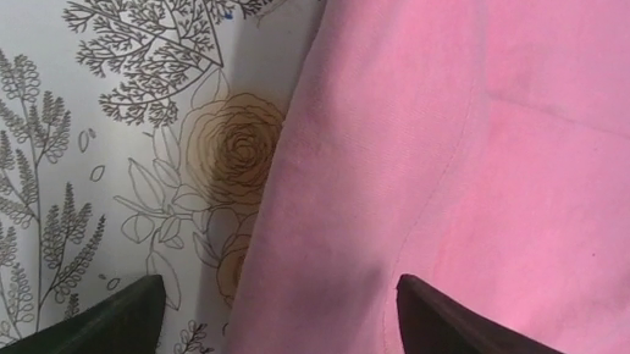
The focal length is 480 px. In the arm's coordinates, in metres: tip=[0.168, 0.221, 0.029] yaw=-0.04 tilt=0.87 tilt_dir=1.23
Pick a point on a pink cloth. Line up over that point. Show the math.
Pink cloth: at (476, 145)
Spot straight below the gripper: (276, 285)
Offset right in the image ≈ 0.081 m
Offset up in the image ≈ 0.047 m
Image right, in the arm's axes = (cos(yaw), sin(yaw)) = (cos(-0.04), sin(-0.04)) = (0.999, -0.040)
Image up, in the arm's axes = (-sin(yaw), cos(yaw)) = (0.040, 0.999)
Move = offset right × image right + offset up × image up = 0.081 × (0.999, -0.040) + 0.047 × (0.040, 0.999) = (0.083, 0.044) m
Goal = tip + move = (0.168, 0.221) + (0.083, 0.044) = (0.251, 0.265) m
Distance to move = √(0.083² + 0.044²) = 0.094 m
Already lined up (within 0.02 m)? 0.094 ≥ 0.02, so no
